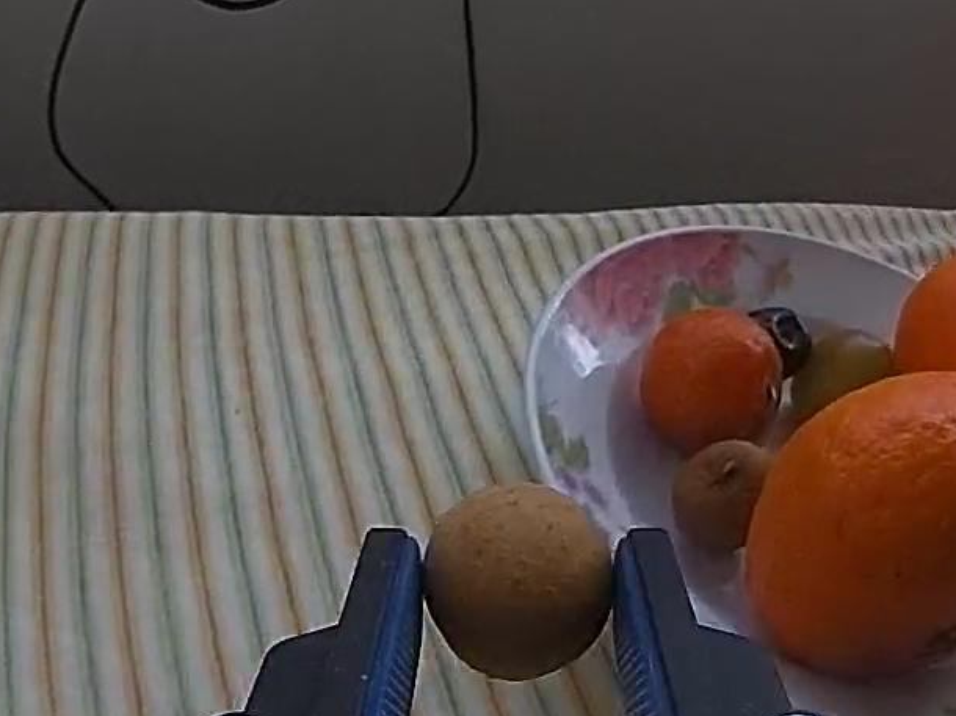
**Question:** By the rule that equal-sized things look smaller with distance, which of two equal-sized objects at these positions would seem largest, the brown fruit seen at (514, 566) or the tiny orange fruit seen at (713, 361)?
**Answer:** the brown fruit

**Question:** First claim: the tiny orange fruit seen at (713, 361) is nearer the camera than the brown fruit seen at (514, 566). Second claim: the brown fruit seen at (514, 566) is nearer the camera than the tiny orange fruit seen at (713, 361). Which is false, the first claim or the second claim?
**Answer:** the first claim

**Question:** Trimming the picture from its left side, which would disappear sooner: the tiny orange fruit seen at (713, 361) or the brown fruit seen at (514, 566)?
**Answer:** the brown fruit

